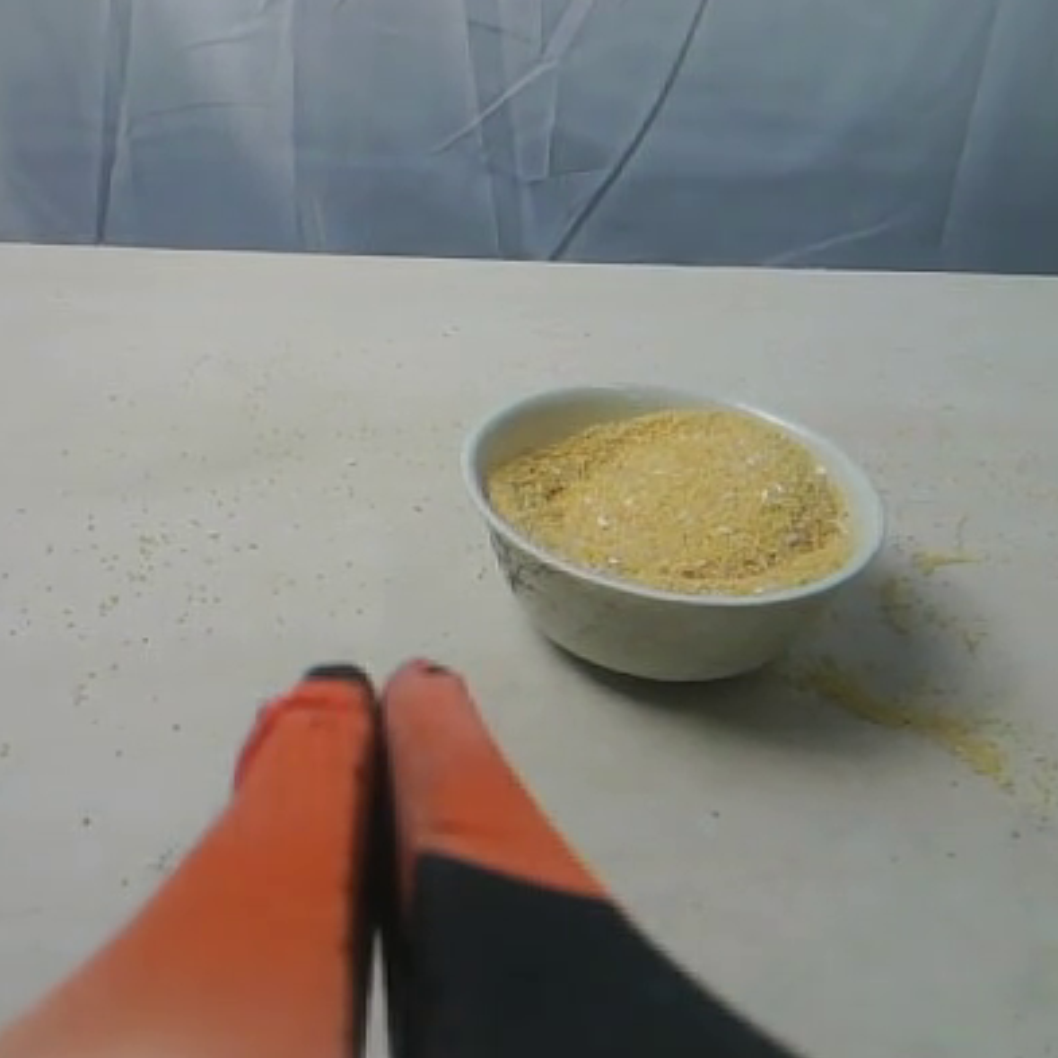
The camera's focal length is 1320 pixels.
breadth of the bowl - 11 cm
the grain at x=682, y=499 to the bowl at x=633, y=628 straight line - 6 cm
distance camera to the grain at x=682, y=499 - 41 cm
